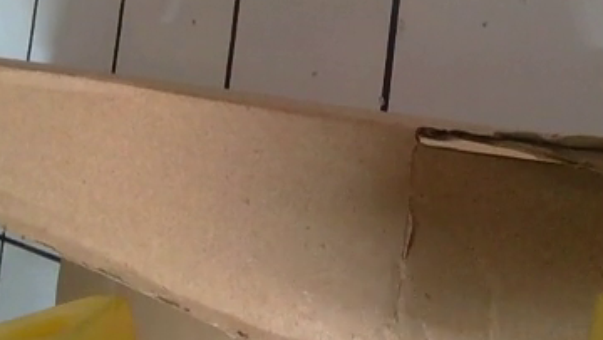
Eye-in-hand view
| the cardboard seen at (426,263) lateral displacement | right 1 cm |
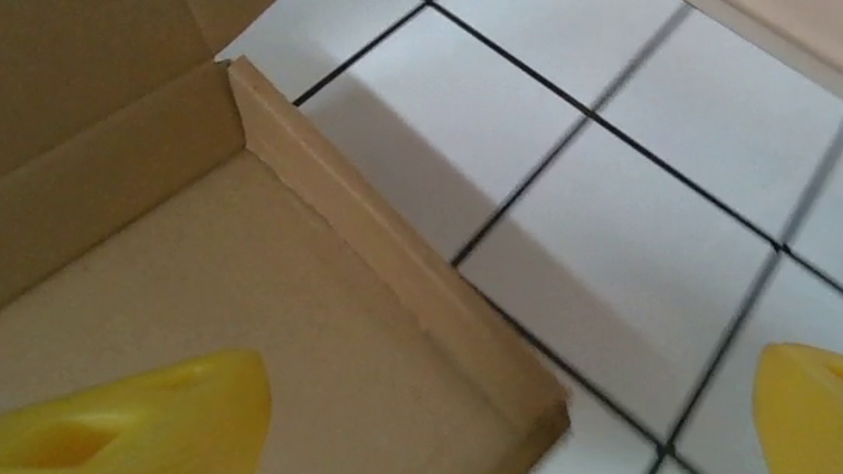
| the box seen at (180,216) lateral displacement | left 12 cm |
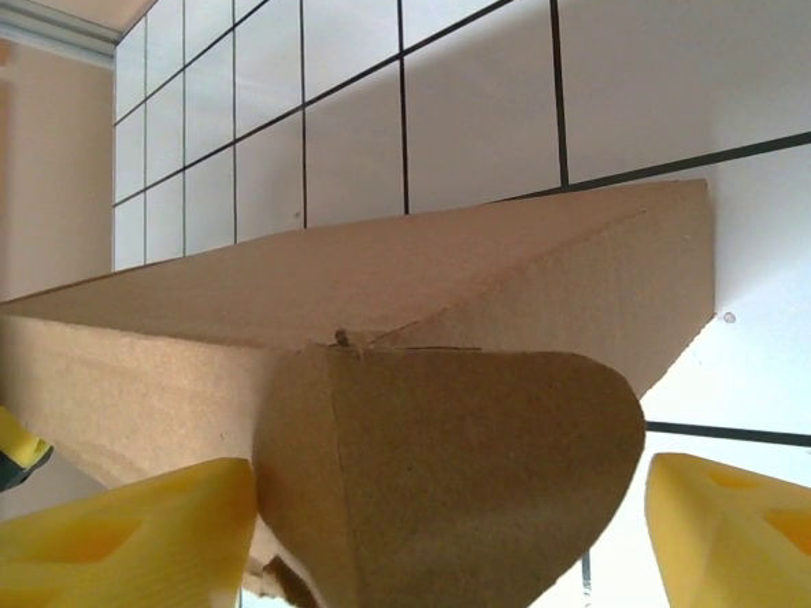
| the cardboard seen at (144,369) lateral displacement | left 6 cm |
